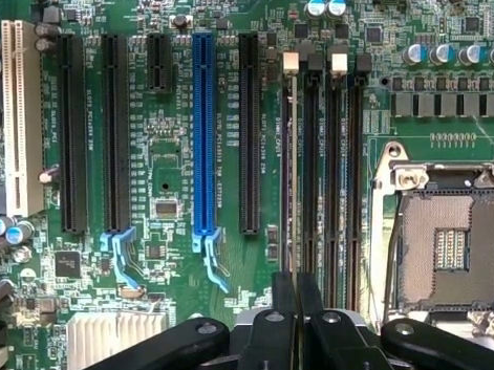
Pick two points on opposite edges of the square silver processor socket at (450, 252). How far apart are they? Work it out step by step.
Actual span ~ 7.4 cm
Opposite edges: (450, 317), (452, 163)
Span in the image = sqrt((452 - 450)**2 + (317 - 163)**2) = 154 px
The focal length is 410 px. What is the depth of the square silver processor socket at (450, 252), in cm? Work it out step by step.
Depth = focal length * actual span / span in the image = 410 * 7.4 / 154 = 19.7 cm
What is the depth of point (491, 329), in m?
0.19
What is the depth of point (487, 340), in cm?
19.3
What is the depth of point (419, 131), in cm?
19.4
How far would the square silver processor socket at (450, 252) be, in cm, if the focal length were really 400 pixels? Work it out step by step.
Depth = focal length * actual span / span in the image = 400 * 7.4 / 154 = 19.2 cm
